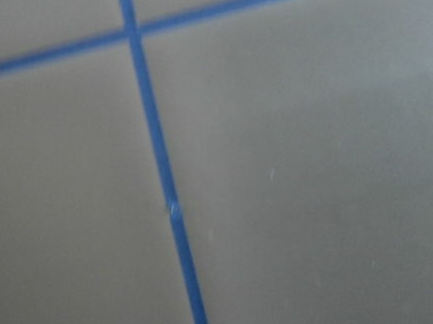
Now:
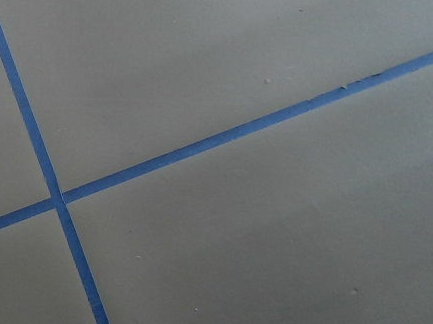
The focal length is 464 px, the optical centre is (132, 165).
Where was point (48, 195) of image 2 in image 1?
[122, 26]
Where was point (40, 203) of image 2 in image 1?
[112, 35]
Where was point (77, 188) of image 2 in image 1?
[156, 23]
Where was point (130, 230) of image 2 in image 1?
[210, 78]
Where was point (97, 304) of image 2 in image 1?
[162, 155]
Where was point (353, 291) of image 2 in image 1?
out of view
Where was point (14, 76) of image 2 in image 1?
out of view
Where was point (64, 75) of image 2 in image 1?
out of view
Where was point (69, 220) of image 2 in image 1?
[142, 58]
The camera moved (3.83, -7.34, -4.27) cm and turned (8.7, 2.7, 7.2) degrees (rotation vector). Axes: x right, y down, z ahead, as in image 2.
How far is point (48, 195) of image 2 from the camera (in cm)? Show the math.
Match in image 1: (122, 26)
Lens distortion: small
Corrected for the turn = (122, 26) rotated by (-8.7, -2.7, -7.2) degrees = (88, 103)
Parallax in y = 103 - 195 = -92 px
Pixels from centre = 103 - 165 = -62 px
Depth = (focal length * move down - pixels from centre * move ahead) / parallax = (464 * (-7.34) - (-62) * (-4.27)) / (-92) = (-3405.76 - 264.74) / (-92) = -3670.5 / (-92) = 39.9 cm
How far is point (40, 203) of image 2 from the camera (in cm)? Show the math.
Match in image 1: (112, 35)
Lens distortion: small
Corrected for the turn = (112, 35) rotated by (-8.7, -2.7, -7.2) degrees = (80, 113)
Parallax in y = 113 - 203 = -90 px
Pixels from centre = 113 - 165 = -52 px
Depth = (focal length * move down - pixels from centre * move ahead) / parallax = (464 * (-7.34) - (-52) * (-4.27)) / (-90) = (-3405.76 - 222.04) / (-90) = -3627.8 / (-90) = 40.3 cm
